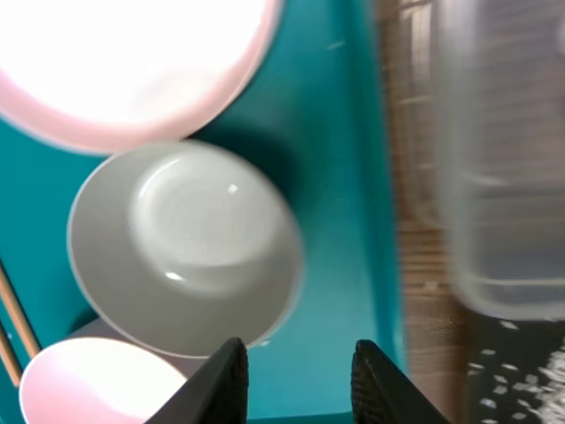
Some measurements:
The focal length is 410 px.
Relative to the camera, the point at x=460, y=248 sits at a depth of 232 mm.
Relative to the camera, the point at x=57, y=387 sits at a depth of 282 mm.
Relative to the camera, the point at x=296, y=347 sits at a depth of 274 mm.
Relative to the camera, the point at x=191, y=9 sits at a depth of 208 mm.
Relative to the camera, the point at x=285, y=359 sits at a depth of 279 mm.
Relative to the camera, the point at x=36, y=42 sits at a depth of 222 mm.
